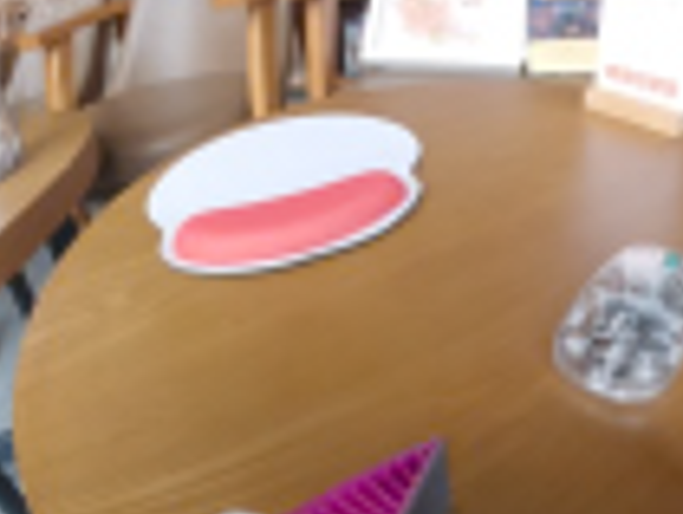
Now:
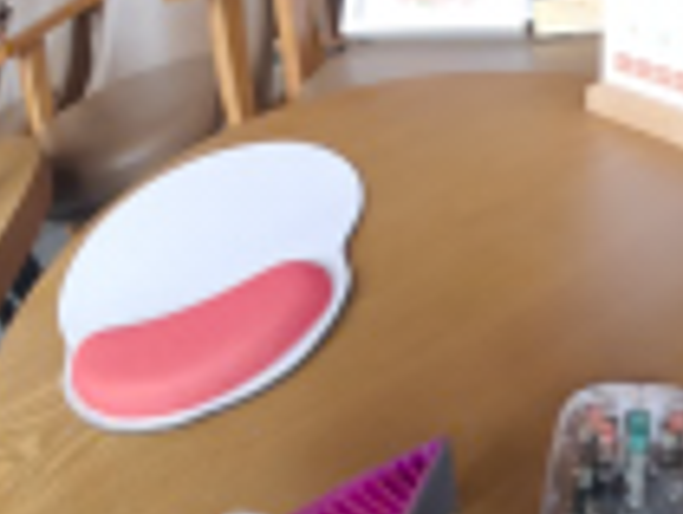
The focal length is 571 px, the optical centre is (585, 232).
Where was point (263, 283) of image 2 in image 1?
[355, 179]
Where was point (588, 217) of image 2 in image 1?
[588, 163]
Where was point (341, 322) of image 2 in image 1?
[414, 214]
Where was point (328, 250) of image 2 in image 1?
[399, 170]
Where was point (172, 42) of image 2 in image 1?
[194, 58]
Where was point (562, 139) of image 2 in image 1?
[565, 122]
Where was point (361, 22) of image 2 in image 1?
[378, 52]
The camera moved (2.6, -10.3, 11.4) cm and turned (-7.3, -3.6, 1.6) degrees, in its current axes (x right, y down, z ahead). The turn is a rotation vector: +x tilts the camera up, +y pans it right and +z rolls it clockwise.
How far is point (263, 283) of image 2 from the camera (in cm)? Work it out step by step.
In image 1: (355, 179)
Lens distortion: too large to triangulate
Estimated depth: about 25.0 cm
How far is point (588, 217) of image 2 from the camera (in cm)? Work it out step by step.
In image 1: (588, 163)
Lens distortion: small
Without the rotation = (588, 163) rotated by (7.3, 3.6, -1.6) degrees = (621, 87)
Shift in y = 87 - 217 = -130 px
Pixels from centre = 87 - 232 = -145 px
Depth = (focal length * move down - pixels from centre * move ahead) / shift = (571 * (-10.3) - (-145) * 11.4) / (-130) = (-5881.3 - (-1653)) / (-130) = -4228.3 / (-130) = 32.5 cm
